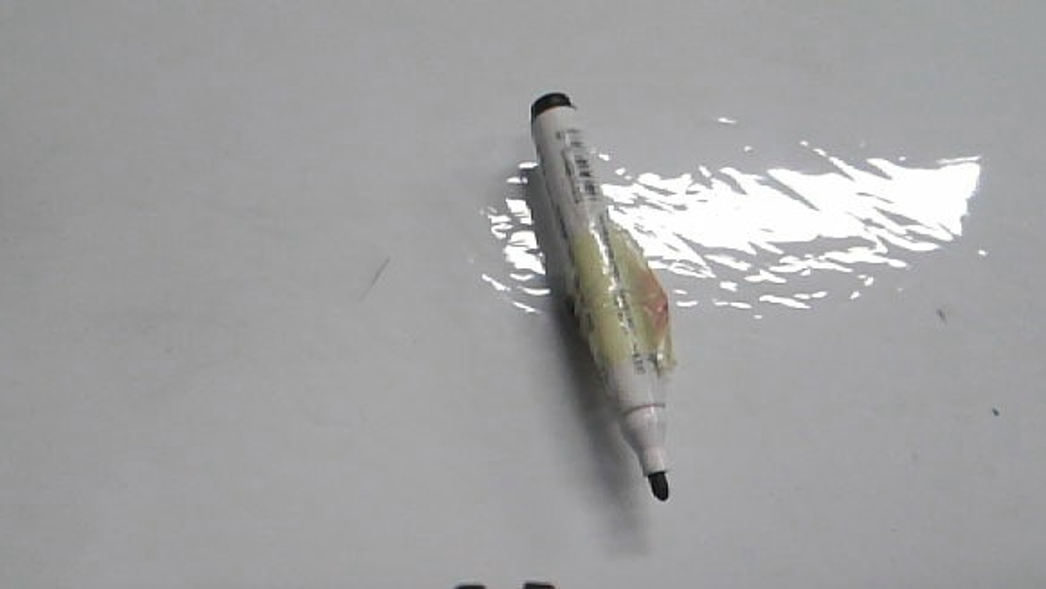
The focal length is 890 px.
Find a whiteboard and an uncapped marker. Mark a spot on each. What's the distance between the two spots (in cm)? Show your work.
Whiteboard: at (198, 397), depth ≈ 26.6 cm
Uncapped marker: at (607, 298), depth ≈ 25.3 cm
Offset across the image ≈ 12.4 cm
Depth offset = 26.6 - 25.3 = 1.3 cm
Straight-line distance = √(offset across the image² + depth offset²) = √(12.4² + 1.3²) = 12.5 cm
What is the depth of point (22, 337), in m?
0.270
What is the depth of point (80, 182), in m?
0.288
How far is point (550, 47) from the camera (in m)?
0.310
